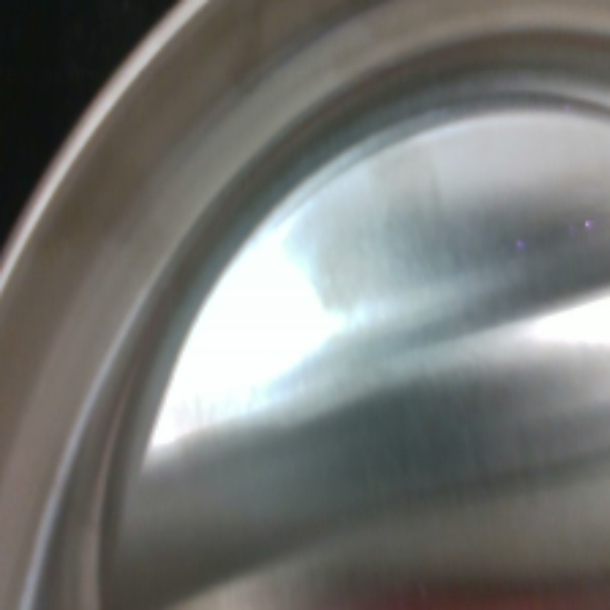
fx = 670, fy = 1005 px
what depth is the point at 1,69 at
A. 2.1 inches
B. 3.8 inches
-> B
